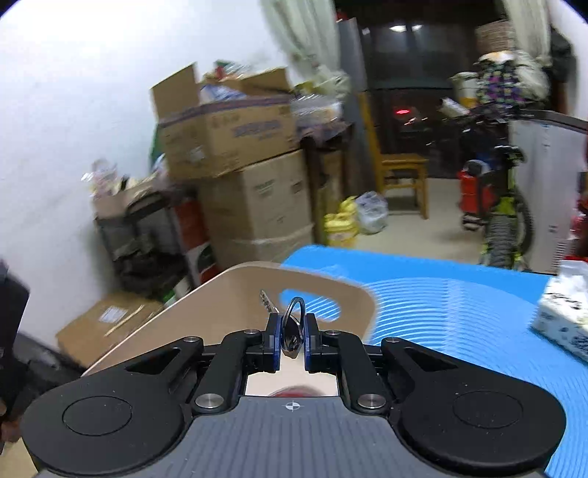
the depth at the surface at (449, 393)? Use a full sentence.
The depth at the surface at (449, 393) is 54 mm.

Which is closer to where the photo was taken from, the surface at (140, 239) or the surface at (366, 366)? Use a full sentence.
Of the surface at (366, 366) and the surface at (140, 239), the one nearer the lens is the surface at (366, 366).

How far off is the surface at (210, 295) from whoever took this picture? Use a full sentence.
The depth of the surface at (210, 295) is 327 mm.

Quick check: how far is the surface at (312, 72) from the surface at (449, 393)? Use a full sentence.
The direct distance between the surface at (312, 72) and the surface at (449, 393) works out to 2022 mm.

camera to the surface at (312, 72) distance pls
Use a full sentence.
From the viewpoint of this photo, the surface at (312, 72) is 1582 mm away.

How far from the surface at (147, 207) is the surface at (140, 239)? Use a full sentence.
As the crow flies, the surface at (140, 239) to the surface at (147, 207) is 273 mm.

